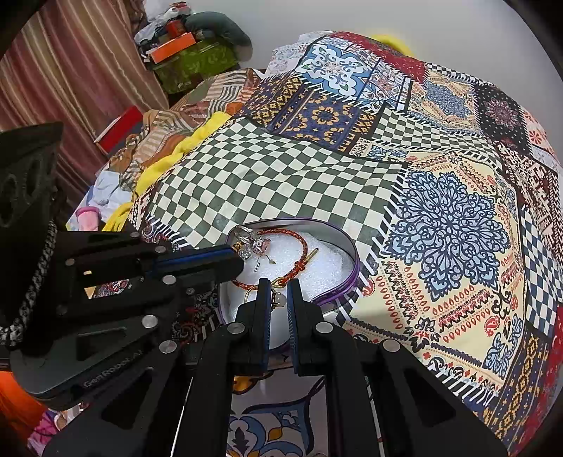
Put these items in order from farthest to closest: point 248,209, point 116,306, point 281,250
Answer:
point 248,209
point 281,250
point 116,306

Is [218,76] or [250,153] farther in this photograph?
[218,76]

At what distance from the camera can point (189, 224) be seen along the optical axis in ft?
0.718

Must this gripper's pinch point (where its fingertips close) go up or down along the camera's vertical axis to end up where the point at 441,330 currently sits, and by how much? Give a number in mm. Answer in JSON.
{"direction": "down", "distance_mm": 27}

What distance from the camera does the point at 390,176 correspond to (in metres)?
0.189

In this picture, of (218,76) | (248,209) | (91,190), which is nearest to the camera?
(248,209)

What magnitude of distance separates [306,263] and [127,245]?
121mm

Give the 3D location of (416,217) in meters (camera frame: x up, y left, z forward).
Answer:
(0.013, -0.119, 0.155)

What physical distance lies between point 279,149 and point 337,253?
156 millimetres

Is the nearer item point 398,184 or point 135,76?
point 398,184

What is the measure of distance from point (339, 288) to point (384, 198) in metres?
0.098

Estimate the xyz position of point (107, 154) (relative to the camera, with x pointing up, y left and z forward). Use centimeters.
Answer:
(38.6, 82.8, 79.1)

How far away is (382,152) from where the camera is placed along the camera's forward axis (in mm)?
235

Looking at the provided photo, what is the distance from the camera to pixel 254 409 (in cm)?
9.9

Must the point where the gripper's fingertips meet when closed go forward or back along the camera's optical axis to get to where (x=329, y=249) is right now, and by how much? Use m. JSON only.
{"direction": "forward", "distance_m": 0.022}

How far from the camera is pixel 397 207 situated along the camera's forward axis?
16.4 cm

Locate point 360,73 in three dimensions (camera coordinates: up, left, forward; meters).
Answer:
(0.286, -0.155, 0.291)

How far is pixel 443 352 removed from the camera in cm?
8.7

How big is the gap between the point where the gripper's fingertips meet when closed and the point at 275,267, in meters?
0.026

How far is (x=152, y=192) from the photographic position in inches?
10.52

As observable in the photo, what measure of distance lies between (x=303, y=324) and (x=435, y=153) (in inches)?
9.59

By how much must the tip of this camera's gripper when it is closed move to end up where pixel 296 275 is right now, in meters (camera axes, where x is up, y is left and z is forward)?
(0.008, -0.014, 0.015)

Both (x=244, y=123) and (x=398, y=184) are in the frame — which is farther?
(x=244, y=123)

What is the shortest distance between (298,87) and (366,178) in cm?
20.4

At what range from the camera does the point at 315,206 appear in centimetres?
19.1

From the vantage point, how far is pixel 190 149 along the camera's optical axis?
1.174ft

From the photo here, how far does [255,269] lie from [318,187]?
9.8 cm
